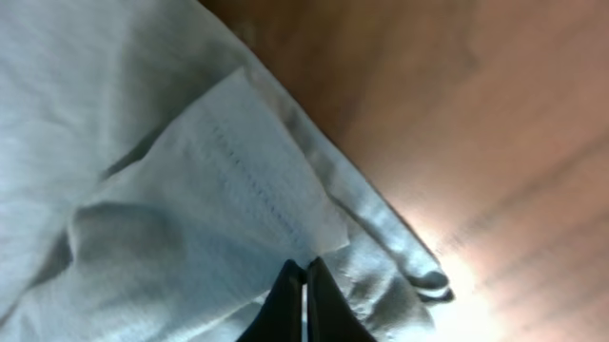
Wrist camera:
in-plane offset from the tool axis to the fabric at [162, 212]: Left by 0.047 m, up by 0.015 m
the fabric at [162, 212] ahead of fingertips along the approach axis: 0.017 m
